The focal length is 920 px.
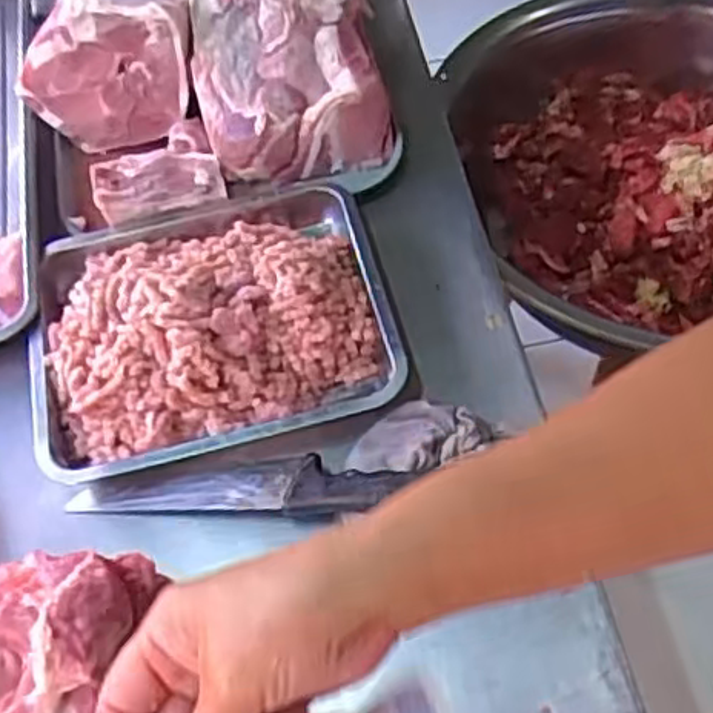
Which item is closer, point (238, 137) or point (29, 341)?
point (29, 341)

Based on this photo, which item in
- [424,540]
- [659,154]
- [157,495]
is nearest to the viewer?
[424,540]

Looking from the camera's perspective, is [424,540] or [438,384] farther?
[438,384]

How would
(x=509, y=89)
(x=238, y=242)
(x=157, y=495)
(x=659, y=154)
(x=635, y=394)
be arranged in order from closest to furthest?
1. (x=635, y=394)
2. (x=157, y=495)
3. (x=238, y=242)
4. (x=659, y=154)
5. (x=509, y=89)

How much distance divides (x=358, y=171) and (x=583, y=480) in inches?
23.67

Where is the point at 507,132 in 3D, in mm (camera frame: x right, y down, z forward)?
(195, -287, 1193)

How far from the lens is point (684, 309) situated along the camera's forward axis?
977 mm

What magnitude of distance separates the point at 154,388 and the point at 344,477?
0.571 ft

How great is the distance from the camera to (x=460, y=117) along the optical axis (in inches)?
48.43

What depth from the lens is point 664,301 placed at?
3.241 ft

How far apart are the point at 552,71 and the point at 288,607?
1074 mm

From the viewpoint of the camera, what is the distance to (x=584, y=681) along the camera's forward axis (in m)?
0.63

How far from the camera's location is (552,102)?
1.23m

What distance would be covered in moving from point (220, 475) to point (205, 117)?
1.230ft

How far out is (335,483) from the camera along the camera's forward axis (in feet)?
2.27

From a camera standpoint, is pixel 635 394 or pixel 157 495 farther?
pixel 157 495

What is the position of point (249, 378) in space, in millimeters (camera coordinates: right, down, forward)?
(-87, 19, 753)

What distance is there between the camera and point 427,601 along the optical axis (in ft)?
1.15

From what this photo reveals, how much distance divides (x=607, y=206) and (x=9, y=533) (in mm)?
721

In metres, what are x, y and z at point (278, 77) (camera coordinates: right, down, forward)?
(-0.073, -0.263, 0.879)

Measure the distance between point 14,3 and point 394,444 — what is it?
77.3cm

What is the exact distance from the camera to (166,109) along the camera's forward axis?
919 millimetres

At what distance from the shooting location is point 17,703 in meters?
0.59
